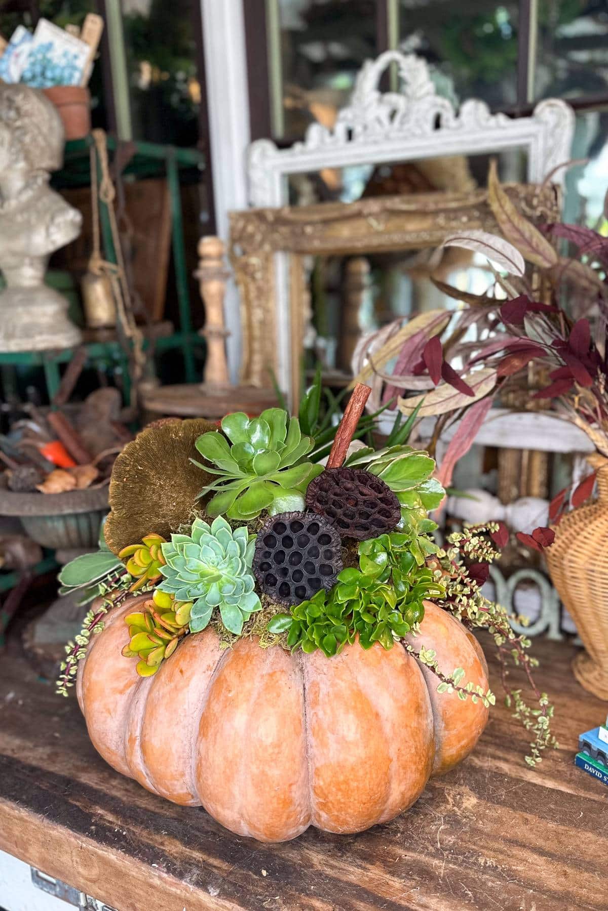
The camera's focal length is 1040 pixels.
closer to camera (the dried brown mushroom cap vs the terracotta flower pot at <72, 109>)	the dried brown mushroom cap
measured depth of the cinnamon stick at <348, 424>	89.9cm
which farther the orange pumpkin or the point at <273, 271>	the point at <273, 271>
